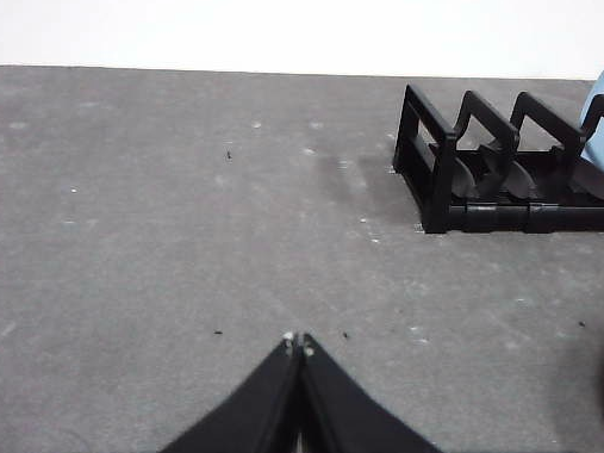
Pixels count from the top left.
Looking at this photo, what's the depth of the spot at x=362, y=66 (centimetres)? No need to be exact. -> 77
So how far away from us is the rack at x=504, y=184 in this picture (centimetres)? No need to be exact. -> 43
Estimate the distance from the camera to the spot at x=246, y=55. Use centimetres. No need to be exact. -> 74
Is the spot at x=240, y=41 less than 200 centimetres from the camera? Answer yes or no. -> yes
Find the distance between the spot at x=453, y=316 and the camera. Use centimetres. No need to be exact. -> 33
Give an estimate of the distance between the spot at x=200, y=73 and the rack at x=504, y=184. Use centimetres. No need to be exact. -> 46
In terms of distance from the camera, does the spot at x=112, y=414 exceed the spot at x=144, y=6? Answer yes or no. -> no
